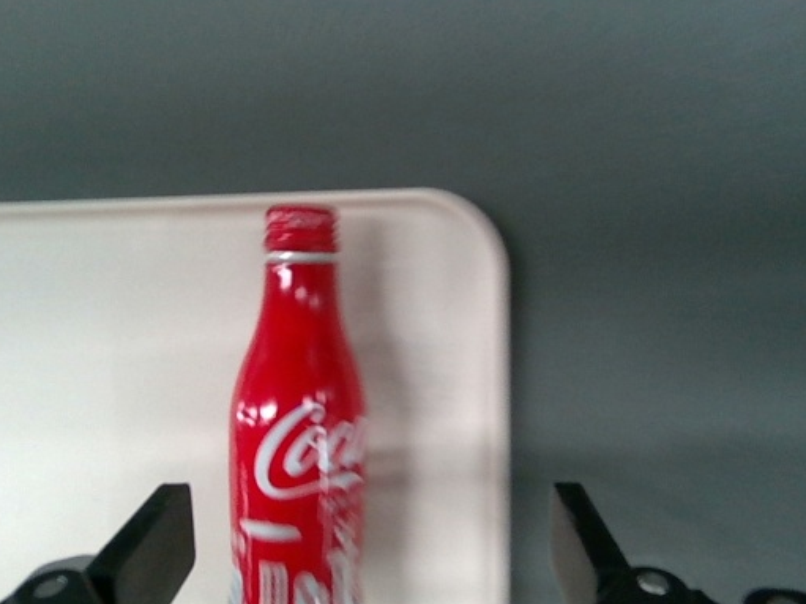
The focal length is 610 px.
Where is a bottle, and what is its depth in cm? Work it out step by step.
Pixel: (295, 436)
Edge pixels: (229, 434), (365, 434)
Apparent span = 365 − 229 = 136 px
Real span ≈ 5.2 cm
Depth = focal length × real span ÷ apparent span = 610 × 5.2 ÷ 136 = 23.3 cm
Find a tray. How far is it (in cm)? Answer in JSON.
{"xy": [71, 336], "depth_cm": 29.2}
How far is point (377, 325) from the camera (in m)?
0.27
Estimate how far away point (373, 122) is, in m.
0.27
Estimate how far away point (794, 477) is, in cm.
24.1
